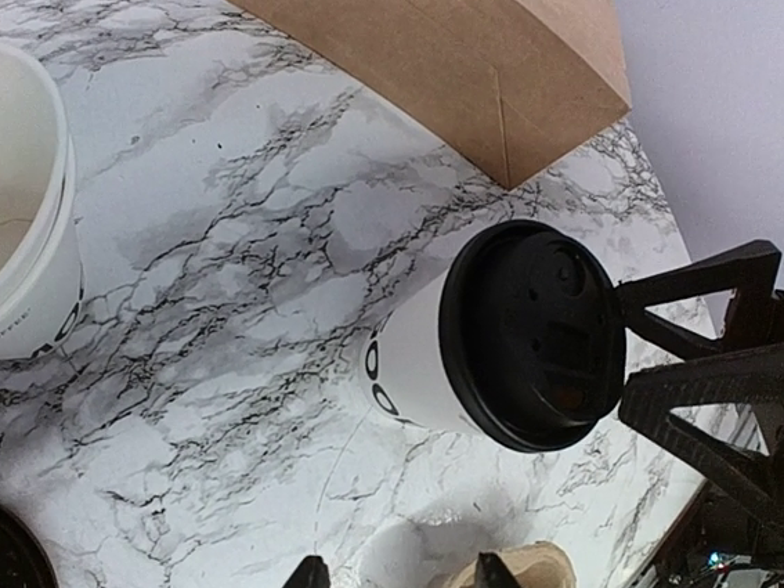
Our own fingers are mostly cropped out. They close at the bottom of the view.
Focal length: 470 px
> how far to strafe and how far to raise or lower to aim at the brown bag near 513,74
right by 0.069 metres; up by 0.126 metres
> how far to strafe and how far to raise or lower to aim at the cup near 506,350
right by 0.034 metres; up by 0.020 metres
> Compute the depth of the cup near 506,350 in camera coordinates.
0.148 metres
